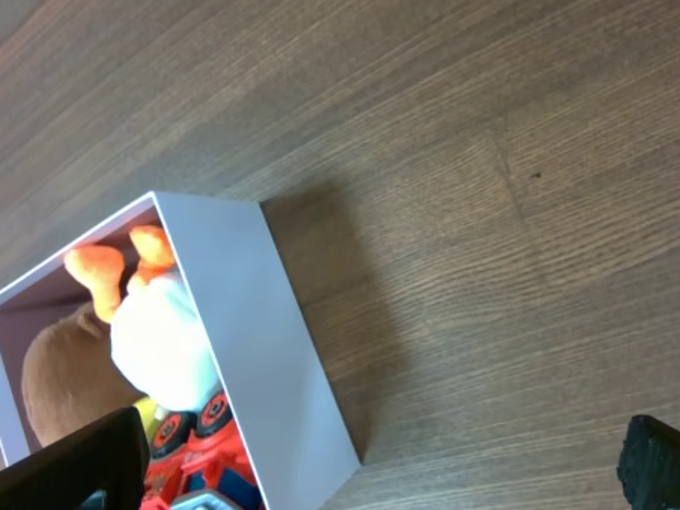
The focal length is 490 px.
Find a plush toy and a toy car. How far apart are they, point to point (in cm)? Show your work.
Plush toy: pixel (161, 354), depth ≈ 28.3 cm
Toy car: pixel (202, 482), depth ≈ 26.4 cm
Difference across the image ≈ 7.3 cm
Depth difference = 28.3 - 26.4 = 1.9 cm
Distance = √(difference across the image² + depth difference²) = √(7.3² + 1.9²) = 7.5 cm
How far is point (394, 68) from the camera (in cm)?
30.2
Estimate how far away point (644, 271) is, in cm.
25.5
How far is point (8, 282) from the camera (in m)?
0.446
